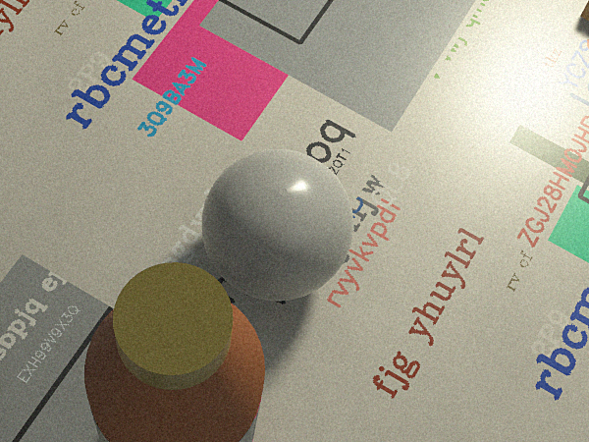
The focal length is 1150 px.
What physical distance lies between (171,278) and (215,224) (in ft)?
0.39

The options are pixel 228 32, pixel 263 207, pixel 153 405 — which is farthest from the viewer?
pixel 228 32

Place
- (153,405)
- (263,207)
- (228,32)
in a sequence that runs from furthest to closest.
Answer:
(228,32) → (263,207) → (153,405)

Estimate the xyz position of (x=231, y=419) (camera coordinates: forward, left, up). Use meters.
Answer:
(0.319, 0.018, -0.055)

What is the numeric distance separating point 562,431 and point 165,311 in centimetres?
20.6

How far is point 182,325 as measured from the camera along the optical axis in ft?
0.95

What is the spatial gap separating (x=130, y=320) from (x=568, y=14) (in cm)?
30.5

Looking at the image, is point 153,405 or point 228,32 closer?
point 153,405

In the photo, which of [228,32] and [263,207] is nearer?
[263,207]

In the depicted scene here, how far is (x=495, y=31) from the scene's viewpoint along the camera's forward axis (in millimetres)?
508

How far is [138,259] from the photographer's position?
450 mm

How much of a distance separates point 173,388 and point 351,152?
8.02 inches

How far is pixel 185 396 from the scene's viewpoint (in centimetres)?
30.2

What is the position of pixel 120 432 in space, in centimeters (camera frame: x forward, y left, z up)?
(31.8, 4.8, -5.8)

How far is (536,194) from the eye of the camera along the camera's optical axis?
1.562 feet

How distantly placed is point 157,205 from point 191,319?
0.575ft

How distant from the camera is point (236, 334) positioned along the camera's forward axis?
31.5cm

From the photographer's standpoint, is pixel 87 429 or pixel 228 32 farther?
pixel 228 32

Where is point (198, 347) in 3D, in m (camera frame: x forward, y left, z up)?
(0.287, 0.024, -0.031)

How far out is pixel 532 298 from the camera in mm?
457

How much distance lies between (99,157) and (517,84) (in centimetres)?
18.2

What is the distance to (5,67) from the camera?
48.1 cm

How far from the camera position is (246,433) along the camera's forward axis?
13.42 inches
